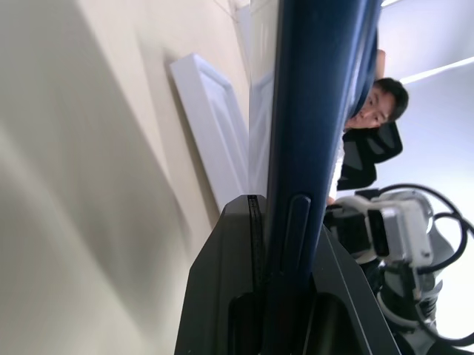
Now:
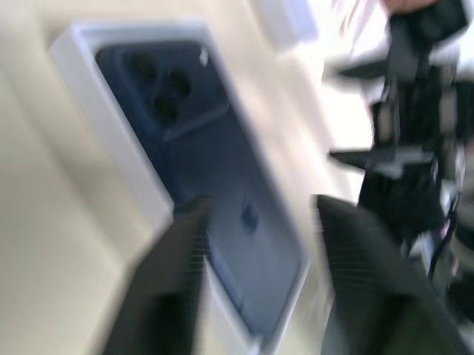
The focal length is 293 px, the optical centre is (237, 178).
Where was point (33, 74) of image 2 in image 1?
[153, 73]
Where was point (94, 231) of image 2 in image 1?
[162, 160]
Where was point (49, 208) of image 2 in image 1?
[147, 136]
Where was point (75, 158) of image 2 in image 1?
[161, 120]
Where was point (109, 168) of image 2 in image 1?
[174, 133]
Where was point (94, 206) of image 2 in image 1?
[165, 148]
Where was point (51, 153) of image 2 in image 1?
[153, 111]
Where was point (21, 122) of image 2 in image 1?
[145, 91]
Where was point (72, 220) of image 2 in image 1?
[155, 148]
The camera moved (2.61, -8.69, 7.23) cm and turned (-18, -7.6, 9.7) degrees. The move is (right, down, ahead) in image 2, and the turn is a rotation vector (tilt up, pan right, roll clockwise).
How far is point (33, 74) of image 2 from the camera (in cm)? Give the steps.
In image 1: (153, 73)
Lens distortion: small
With the camera's turn undone = (153, 73) rotated by (18, 7.6, -9.7) degrees = (156, -25)
Disparity in x = 156 - 33 = 123 px
Pixels from centre = 156 - 237 = -81 px
Depth = (focal length · move right - pixels from centre · move ahead) / disparity = (293 · 2.61 - (-81) · 7.23) / 123 = (764.73 - (-585.63)) / 123 = 1350.36 / 123 = 11.0 cm
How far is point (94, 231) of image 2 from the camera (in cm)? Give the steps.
In image 1: (162, 160)
Lens distortion: small
With the camera's turn undone = (162, 160) rotated by (18, 7.6, -9.7) degrees = (189, 75)
Disparity in y = 75 - 231 = -156 px
Pixels from centre = 75 - 178 = -103 px
Depth = (focal length · move down - pixels from centre · move ahead) / disparity = (293 · (-8.69) - (-103) · 7.23) / (-156) = (-2546.17 - (-744.69)) / (-156) = -1801.48 / (-156) = 11.5 cm
